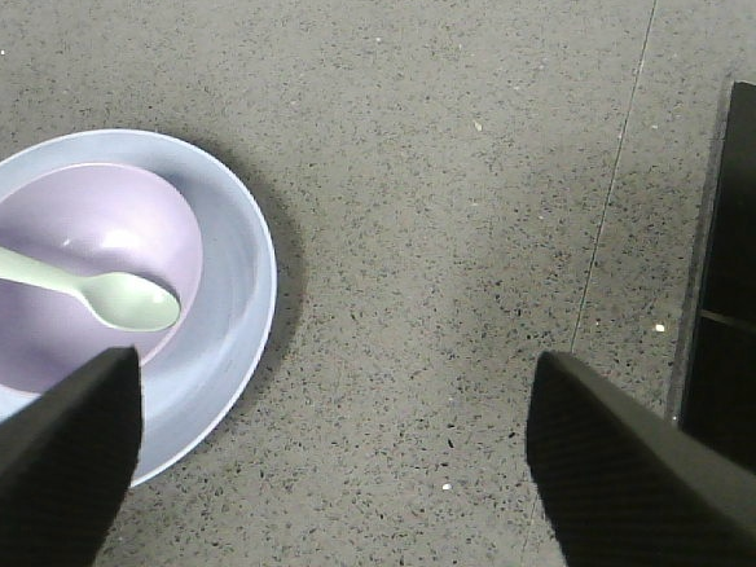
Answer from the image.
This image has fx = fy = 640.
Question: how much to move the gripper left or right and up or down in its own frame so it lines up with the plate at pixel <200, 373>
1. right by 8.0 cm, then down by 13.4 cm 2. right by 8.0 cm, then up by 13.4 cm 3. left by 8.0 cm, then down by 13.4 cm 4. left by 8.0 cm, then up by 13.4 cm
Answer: 3. left by 8.0 cm, then down by 13.4 cm

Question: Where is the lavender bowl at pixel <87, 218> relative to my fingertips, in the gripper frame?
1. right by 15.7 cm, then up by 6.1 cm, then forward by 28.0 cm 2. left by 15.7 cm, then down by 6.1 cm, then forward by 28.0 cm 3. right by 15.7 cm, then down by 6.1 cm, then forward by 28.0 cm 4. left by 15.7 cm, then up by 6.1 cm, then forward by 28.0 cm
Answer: 2. left by 15.7 cm, then down by 6.1 cm, then forward by 28.0 cm

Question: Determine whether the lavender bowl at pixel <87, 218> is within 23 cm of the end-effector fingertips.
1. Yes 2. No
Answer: 2. No

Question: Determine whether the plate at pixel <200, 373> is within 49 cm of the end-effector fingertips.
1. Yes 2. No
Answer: 1. Yes

